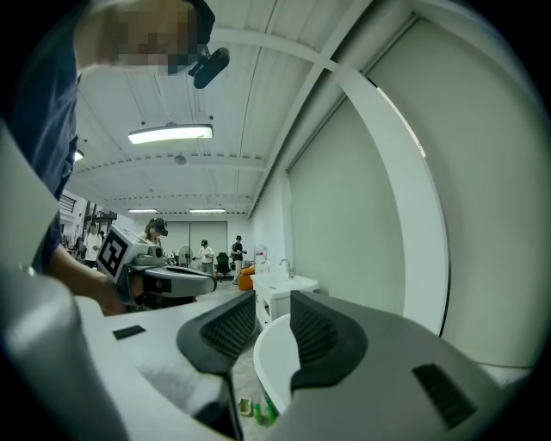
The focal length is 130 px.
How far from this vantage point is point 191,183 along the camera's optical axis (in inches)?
108.50

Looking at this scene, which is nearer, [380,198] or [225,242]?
[380,198]

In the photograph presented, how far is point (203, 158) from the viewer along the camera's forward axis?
6.347 ft

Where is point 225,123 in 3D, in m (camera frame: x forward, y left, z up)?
(1.443, 0.686, 1.374)

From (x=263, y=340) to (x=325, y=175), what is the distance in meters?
1.48

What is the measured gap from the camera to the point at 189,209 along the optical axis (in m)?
3.52

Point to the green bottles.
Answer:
(257, 414)

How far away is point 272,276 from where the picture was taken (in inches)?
71.70

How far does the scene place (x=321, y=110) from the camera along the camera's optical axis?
1.08m

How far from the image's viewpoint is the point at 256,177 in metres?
2.93

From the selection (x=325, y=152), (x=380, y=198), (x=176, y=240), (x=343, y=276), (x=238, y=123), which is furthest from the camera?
(x=176, y=240)

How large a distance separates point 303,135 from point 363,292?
70.27 inches

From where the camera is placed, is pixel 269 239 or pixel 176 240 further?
pixel 176 240

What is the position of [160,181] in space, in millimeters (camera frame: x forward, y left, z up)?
(2361, 2707, 1010)

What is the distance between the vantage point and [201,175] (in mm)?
2521

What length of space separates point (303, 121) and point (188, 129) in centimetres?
132.5

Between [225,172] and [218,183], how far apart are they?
1.598ft

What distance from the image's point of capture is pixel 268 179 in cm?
281.0
